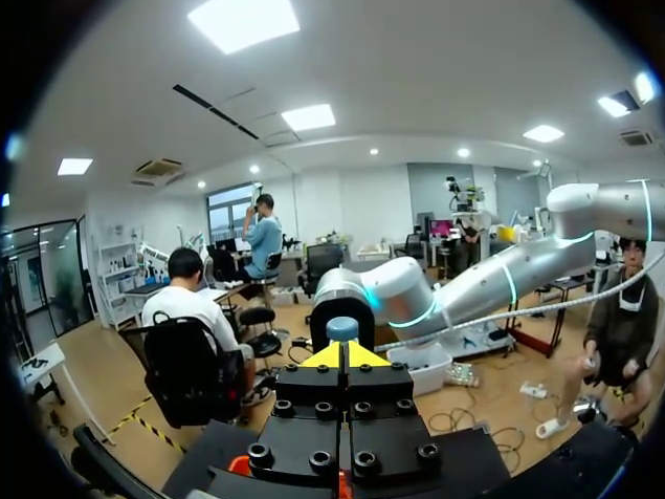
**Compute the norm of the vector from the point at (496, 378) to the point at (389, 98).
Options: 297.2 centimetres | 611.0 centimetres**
297.2 centimetres

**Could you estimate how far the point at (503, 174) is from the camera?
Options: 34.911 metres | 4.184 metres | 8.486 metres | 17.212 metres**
4.184 metres

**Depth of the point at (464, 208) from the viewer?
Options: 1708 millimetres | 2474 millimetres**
1708 millimetres

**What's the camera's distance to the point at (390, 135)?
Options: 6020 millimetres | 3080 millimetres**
3080 millimetres

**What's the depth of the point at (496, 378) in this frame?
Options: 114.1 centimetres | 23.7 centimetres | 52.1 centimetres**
114.1 centimetres

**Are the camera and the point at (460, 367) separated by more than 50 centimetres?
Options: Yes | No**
Yes

